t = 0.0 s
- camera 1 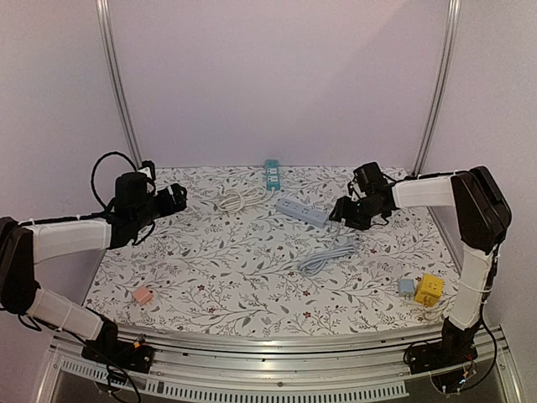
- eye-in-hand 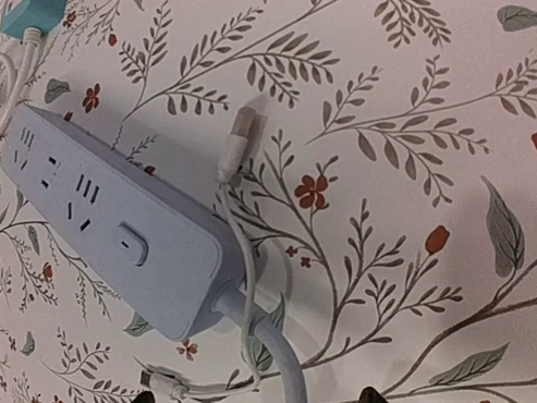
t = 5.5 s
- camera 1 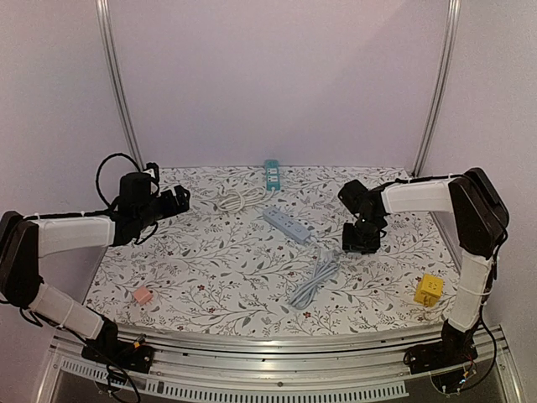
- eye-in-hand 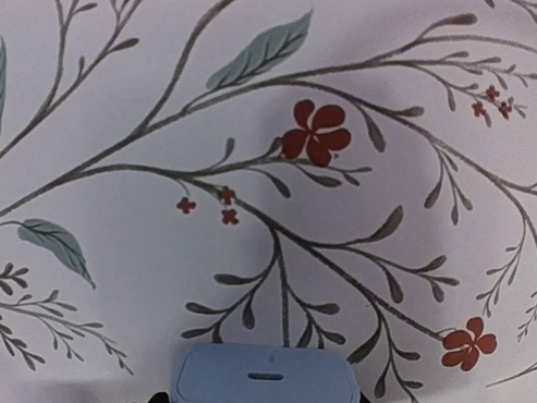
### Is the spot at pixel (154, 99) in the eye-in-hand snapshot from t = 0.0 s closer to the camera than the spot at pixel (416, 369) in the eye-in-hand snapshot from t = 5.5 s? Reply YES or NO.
NO

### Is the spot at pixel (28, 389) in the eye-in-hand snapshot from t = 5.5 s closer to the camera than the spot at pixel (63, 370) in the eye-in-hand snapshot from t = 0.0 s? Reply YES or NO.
YES

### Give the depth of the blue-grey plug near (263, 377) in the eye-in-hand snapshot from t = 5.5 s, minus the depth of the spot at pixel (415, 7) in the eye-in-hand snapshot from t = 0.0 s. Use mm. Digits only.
-40

